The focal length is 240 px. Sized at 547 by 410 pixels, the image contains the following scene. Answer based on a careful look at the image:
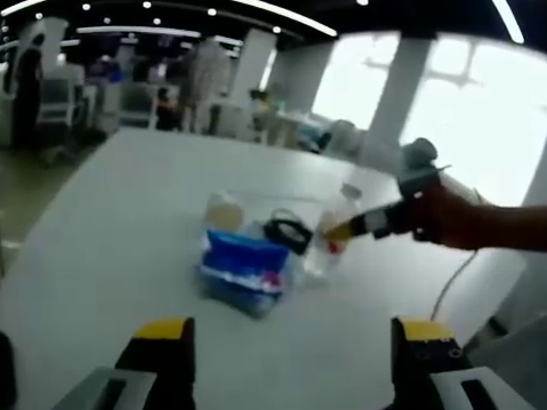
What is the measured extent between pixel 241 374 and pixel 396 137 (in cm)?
316.7

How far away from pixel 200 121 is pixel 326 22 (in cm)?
354.7

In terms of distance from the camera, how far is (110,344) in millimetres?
191

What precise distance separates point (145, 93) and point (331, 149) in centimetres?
204.9

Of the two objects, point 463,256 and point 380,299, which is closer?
point 380,299

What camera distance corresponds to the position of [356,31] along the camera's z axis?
334.7 cm

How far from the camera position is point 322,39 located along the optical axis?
13.940ft

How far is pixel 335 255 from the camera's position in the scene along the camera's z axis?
38.5 cm

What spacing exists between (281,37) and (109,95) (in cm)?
432.3

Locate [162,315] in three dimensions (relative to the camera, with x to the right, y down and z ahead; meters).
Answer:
(-0.139, 0.134, 0.255)

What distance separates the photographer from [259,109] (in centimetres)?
295.2

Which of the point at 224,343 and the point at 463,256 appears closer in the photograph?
the point at 224,343

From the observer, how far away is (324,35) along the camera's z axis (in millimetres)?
4176

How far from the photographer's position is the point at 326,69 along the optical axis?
13.743ft

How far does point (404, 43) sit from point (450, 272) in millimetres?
3375

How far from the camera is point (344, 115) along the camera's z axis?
3.752 meters

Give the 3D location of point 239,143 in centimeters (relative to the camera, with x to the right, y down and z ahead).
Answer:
(-17.0, -30.4, 116.3)

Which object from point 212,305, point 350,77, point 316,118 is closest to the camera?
point 212,305

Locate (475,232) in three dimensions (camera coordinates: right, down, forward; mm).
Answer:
(256, 30, 228)

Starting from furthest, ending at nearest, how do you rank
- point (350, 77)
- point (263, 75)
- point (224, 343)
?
1. point (263, 75)
2. point (350, 77)
3. point (224, 343)

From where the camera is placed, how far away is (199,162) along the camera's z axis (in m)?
0.762

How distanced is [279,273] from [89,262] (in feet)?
0.972

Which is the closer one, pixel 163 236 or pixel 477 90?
pixel 163 236
